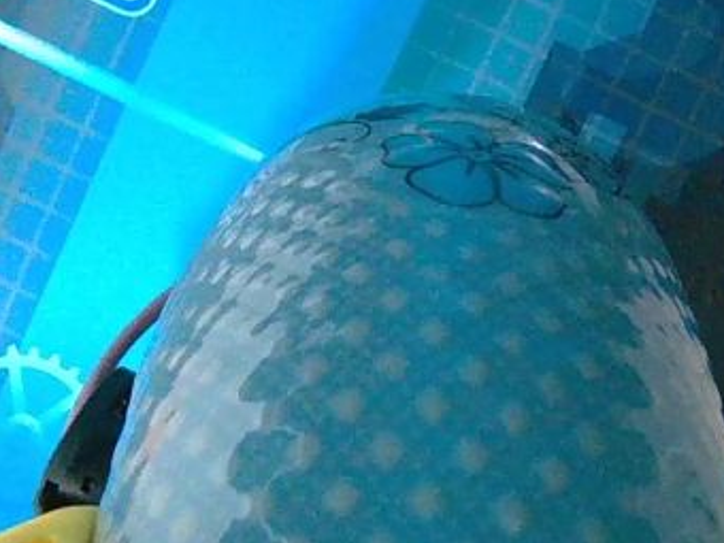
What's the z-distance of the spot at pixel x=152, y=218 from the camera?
About 28.3 inches.

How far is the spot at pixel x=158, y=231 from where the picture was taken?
About 28.3 inches.

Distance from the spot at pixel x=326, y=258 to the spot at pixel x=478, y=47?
About 24.9 inches.

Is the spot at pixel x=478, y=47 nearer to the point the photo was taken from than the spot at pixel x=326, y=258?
No.

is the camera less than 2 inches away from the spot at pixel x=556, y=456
No.

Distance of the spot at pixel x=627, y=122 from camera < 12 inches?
No.

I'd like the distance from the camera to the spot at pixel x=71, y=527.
About 3.6 inches.

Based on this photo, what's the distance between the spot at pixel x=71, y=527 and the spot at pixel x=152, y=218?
About 25.6 inches.

